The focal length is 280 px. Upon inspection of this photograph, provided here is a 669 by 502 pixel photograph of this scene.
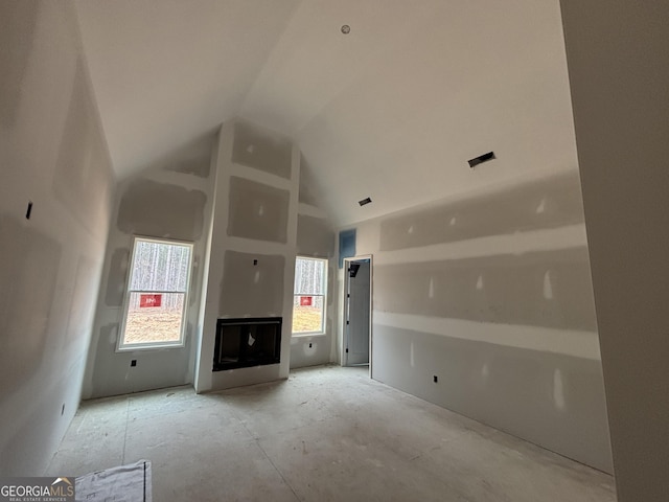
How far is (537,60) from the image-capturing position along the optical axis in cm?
256

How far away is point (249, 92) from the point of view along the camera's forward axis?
404 centimetres

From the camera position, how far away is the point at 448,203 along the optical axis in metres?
4.13

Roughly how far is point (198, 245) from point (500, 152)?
15.4 ft

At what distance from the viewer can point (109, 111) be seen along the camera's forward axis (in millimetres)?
2584

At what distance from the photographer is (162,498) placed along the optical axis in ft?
6.76

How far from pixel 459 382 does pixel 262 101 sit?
16.2 feet

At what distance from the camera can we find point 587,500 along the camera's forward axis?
2.16 metres

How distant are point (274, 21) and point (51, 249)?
2760mm

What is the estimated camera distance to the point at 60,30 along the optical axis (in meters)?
1.58

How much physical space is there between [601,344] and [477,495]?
2.22 metres

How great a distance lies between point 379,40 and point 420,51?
0.46m

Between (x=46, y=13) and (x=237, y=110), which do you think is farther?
(x=237, y=110)

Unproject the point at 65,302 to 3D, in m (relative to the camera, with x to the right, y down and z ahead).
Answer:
(-2.33, 0.45, 2.40)

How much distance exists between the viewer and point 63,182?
6.59 feet

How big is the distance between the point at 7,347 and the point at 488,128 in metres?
4.38

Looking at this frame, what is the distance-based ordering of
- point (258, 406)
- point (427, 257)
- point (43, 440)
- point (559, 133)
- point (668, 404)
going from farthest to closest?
point (427, 257), point (258, 406), point (559, 133), point (43, 440), point (668, 404)

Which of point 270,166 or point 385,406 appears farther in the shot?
point 270,166

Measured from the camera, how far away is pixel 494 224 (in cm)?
356

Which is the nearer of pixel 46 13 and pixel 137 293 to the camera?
pixel 46 13

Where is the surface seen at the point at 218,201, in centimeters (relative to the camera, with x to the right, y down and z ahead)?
(-185, -79, 444)

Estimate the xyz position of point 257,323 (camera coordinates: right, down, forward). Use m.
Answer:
(-1.28, 1.21, 4.64)

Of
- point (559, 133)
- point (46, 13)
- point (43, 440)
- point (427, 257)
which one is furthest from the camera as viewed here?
point (427, 257)
